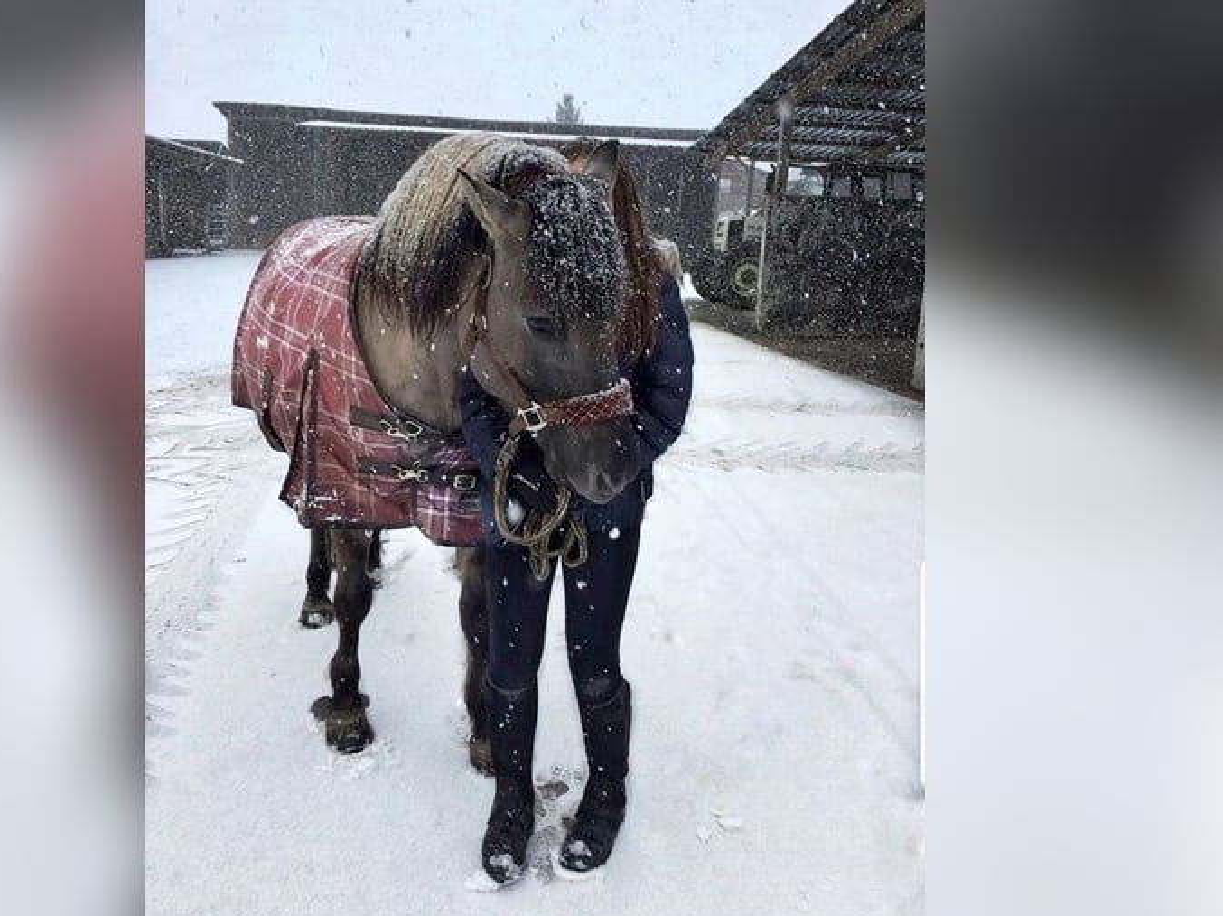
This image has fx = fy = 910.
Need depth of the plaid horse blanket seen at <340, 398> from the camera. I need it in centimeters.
~240.4 centimeters
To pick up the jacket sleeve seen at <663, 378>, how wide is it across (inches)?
~5.3 inches
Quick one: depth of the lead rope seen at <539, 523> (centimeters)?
~195.7 centimeters
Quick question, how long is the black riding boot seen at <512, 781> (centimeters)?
~45.9 centimeters
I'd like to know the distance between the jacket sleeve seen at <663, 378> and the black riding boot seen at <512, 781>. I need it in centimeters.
~104.7 centimeters
